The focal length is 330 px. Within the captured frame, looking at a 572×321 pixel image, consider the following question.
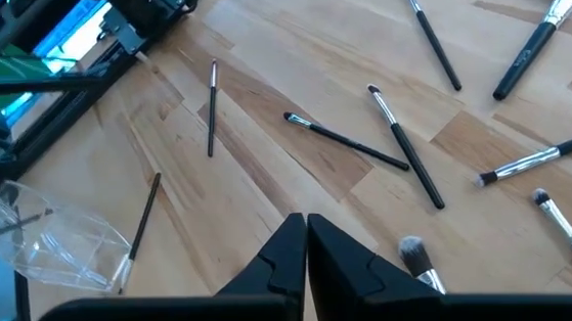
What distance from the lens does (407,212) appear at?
25.5 cm

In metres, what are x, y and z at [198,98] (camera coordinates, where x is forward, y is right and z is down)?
(0.436, -0.117, -0.082)

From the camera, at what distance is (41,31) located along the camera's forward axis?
0.784 metres

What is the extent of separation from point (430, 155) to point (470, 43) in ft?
0.382

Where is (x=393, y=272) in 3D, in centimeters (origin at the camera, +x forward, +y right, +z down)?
(6.7, 2.2, 2.3)

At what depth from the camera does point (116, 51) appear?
0.564m

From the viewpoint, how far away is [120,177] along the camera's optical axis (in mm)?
433

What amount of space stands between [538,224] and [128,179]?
425mm

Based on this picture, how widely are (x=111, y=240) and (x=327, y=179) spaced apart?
27.1 centimetres

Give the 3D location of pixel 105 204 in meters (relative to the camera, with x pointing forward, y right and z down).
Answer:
(0.419, -0.234, 0.058)

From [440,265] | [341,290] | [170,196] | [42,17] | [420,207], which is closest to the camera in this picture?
[341,290]

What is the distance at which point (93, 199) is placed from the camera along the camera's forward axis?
436 mm

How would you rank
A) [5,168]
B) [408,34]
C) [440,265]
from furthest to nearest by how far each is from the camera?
[5,168] > [408,34] > [440,265]

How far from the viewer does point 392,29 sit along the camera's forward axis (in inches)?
13.63

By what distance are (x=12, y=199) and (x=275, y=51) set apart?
0.473m

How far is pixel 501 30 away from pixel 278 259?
320 mm

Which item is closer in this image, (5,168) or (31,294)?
(31,294)

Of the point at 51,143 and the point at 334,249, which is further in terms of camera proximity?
the point at 51,143

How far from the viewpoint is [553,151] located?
0.228 metres

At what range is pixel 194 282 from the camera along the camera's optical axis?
1.011 feet

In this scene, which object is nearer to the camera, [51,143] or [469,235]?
[469,235]

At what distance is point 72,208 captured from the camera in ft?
1.477

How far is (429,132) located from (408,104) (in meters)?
0.035
